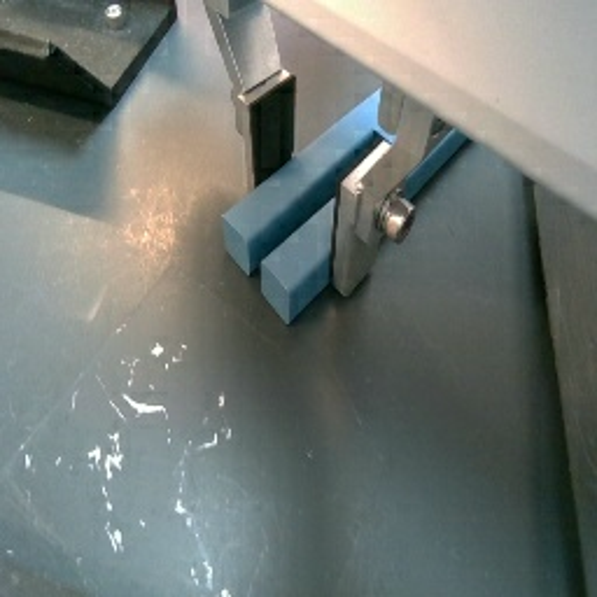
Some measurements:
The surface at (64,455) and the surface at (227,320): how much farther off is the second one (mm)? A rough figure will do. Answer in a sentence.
Along the optical axis, the surface at (227,320) is offset behind the surface at (64,455) by 23mm.

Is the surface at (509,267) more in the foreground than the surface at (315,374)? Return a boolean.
False

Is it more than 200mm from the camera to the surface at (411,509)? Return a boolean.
False

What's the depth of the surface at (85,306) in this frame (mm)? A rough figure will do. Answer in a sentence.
The surface at (85,306) appears at a camera distance of 134mm.

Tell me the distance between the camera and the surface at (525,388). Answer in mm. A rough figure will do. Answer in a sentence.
The depth of the surface at (525,388) is 126mm.

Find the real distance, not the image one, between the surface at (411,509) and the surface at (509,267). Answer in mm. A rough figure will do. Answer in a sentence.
The Euclidean distance from the surface at (411,509) to the surface at (509,267) measures 89mm.

